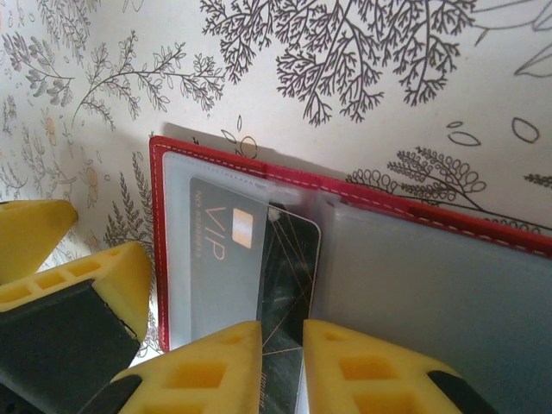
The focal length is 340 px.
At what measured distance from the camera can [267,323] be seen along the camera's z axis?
0.355ft

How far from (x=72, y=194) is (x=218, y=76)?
0.520 feet

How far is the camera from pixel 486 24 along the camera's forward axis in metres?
0.063

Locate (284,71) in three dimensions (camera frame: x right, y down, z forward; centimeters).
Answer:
(0.2, -3.8, 9.3)

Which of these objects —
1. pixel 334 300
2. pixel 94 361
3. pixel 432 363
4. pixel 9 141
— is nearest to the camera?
pixel 432 363

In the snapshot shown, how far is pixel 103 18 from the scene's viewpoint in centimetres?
14.6

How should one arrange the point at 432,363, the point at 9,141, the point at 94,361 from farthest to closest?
the point at 9,141 > the point at 94,361 > the point at 432,363

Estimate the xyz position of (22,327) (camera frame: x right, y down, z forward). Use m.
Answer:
(-0.077, 0.036, 0.100)

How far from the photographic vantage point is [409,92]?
2.91 inches

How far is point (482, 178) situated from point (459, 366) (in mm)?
41

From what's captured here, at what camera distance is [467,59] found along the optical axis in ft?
0.216

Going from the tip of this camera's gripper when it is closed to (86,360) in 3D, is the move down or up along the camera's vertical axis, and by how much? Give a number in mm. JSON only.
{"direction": "down", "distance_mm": 19}

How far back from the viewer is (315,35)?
85 millimetres

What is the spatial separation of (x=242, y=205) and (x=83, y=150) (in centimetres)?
13.4

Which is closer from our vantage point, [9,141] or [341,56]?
[341,56]

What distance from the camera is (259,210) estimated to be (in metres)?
0.100

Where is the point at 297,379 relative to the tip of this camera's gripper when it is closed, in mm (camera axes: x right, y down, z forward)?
(5, 19, 12)

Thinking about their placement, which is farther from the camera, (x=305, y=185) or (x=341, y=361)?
(x=305, y=185)

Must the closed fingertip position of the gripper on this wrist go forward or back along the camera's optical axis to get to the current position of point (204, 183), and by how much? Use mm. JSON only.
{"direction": "forward", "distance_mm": 20}

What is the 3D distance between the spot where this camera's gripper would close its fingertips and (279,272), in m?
0.018

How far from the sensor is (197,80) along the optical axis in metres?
0.117

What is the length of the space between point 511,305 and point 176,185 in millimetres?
106

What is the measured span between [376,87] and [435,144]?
0.063 ft

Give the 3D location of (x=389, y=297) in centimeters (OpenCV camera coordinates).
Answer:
(2.6, 2.2, 8.0)

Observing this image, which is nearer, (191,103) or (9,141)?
(191,103)

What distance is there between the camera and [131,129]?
151mm

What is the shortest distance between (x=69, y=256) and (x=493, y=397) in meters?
0.264
